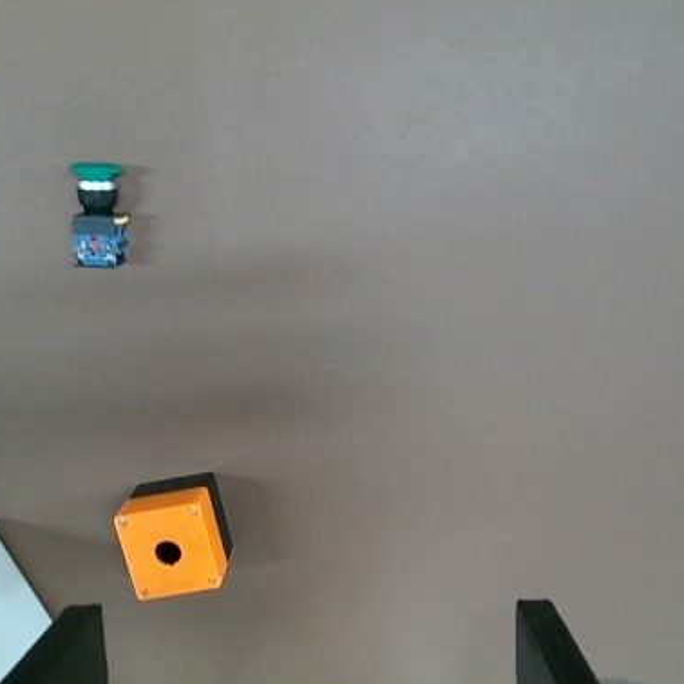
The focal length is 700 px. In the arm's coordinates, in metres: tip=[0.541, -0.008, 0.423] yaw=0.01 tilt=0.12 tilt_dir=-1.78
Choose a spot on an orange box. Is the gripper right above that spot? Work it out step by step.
Orange box: at (174, 536)
Where the gripper would land: (352, 309)
Error right in the image ≈ -0.143 m
Error up in the image ≈ -0.174 m
Image right, in the arm's axes = (cos(yaw), sin(yaw)) = (cos(0.01), sin(0.01)) = (1.000, 0.010)
Image up, in the arm's axes = (-sin(yaw), cos(yaw)) = (-0.010, 1.000)
Move = error right × image right + error up × image up = -0.143 × (1.000, 0.010) + (-0.174) × (-0.010, 1.000) = (-0.141, -0.175) m
Goal = tip + move = (0.541, -0.008) + (-0.141, -0.175) = (0.400, -0.183) m
Length of the move = √((-0.141)² + (-0.175)²) = 0.225 m
Lined up (within 0.02 m)? 0.225 ≥ 0.02, so no
